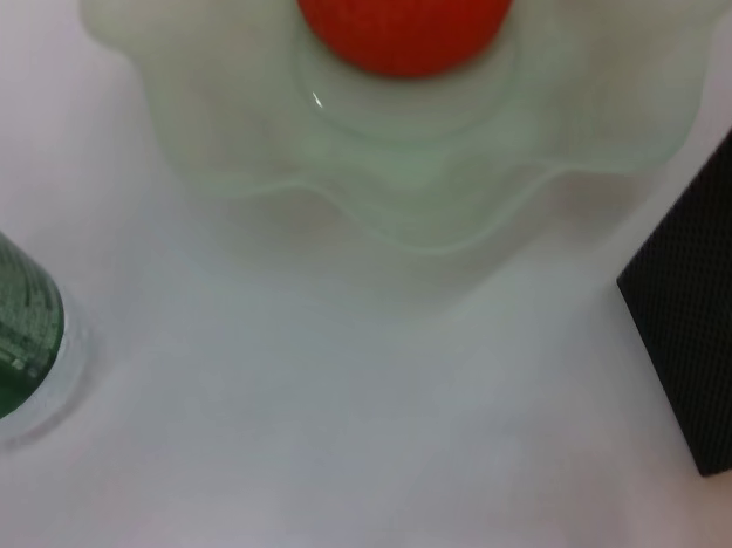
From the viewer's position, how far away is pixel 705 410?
209 mm

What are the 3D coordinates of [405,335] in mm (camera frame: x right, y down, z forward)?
(14, 21, 242)

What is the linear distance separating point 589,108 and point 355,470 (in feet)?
0.520

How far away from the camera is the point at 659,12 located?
0.275 meters

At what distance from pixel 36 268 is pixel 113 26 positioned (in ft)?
0.277

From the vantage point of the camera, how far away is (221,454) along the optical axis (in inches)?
9.01

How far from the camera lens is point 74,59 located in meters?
0.293

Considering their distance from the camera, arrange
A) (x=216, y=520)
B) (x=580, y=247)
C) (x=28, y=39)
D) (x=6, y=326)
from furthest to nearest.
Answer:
(x=28, y=39) → (x=580, y=247) → (x=216, y=520) → (x=6, y=326)

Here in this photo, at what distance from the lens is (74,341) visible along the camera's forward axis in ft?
0.734

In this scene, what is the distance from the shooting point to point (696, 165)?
0.864 ft

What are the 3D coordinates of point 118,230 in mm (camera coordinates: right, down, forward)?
(-90, -16, 262)

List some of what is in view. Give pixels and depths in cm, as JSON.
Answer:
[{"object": "pen holder", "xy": [693, 335], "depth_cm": 20.2}, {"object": "plate", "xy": [435, 184], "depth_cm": 26.3}, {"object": "bottle", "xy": [15, 335], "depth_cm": 19.2}]

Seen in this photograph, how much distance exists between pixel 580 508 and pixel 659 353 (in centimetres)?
5.5

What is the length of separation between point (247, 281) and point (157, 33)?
0.091 m

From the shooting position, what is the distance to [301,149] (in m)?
0.270

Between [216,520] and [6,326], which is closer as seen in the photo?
[6,326]

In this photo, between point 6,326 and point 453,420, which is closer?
point 6,326

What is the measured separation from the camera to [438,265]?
25.2 cm
